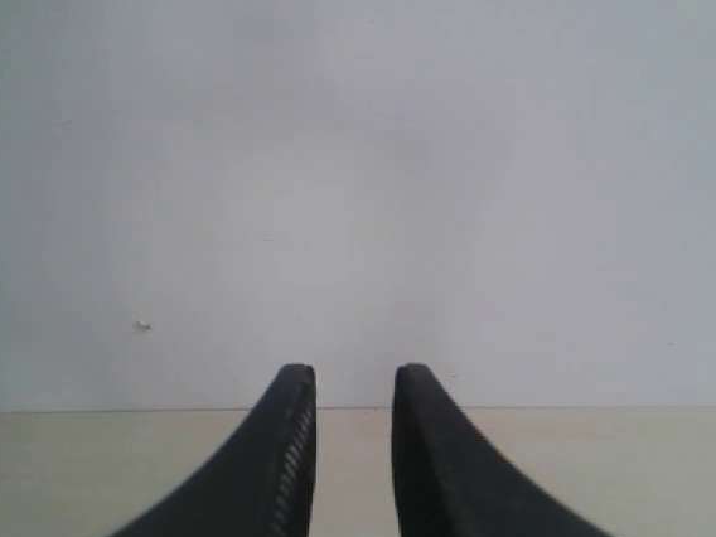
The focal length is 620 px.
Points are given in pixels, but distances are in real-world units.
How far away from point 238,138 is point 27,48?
21.0 centimetres

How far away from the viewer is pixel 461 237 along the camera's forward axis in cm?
62.3

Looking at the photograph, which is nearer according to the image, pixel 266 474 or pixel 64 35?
pixel 266 474

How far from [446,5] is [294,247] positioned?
27.6 centimetres

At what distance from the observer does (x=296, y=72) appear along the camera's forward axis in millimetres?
560

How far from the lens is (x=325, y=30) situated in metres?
0.541

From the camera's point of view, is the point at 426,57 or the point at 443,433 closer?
the point at 443,433

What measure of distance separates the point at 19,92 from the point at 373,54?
1.123ft

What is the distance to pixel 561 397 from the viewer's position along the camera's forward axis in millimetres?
710

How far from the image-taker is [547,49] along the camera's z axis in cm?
53.7

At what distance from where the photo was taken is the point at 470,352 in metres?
0.690

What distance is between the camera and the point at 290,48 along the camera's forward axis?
1.806 ft

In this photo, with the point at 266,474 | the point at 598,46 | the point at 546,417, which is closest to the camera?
the point at 266,474

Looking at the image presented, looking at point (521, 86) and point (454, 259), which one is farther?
point (454, 259)

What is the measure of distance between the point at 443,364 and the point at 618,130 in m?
0.305

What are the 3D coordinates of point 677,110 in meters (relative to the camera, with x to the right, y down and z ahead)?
(0.283, -0.141, 0.553)

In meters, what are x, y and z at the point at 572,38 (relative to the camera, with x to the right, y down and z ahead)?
(0.185, -0.198, 0.531)

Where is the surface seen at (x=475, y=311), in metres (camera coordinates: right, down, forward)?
(0.125, 0.046, 0.663)

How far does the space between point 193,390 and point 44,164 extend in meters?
0.302

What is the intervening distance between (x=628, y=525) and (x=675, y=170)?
32.6cm

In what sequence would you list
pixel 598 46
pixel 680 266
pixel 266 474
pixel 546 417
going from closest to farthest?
1. pixel 266 474
2. pixel 598 46
3. pixel 680 266
4. pixel 546 417

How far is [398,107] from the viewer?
0.568 m

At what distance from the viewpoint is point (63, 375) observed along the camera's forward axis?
74.8 centimetres
